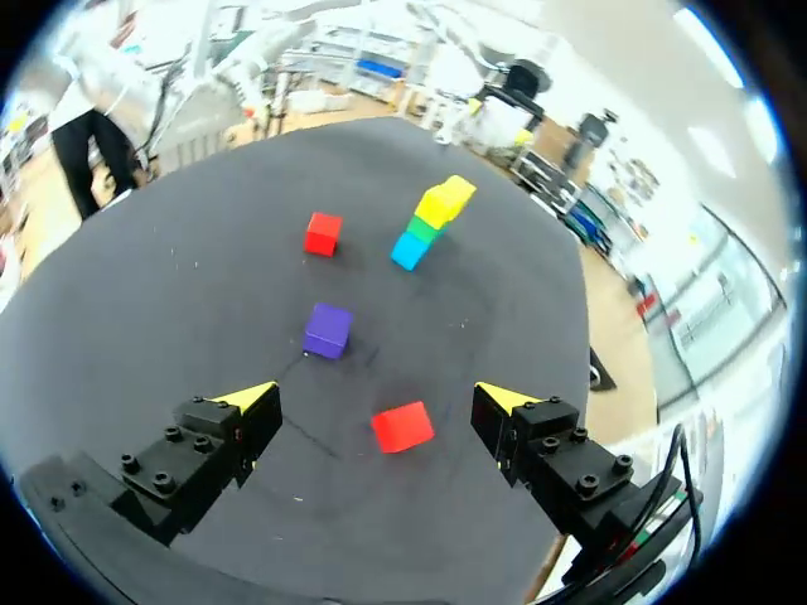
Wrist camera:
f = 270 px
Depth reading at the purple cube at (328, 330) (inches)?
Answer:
7.5
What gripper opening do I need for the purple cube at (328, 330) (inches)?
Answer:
1.2
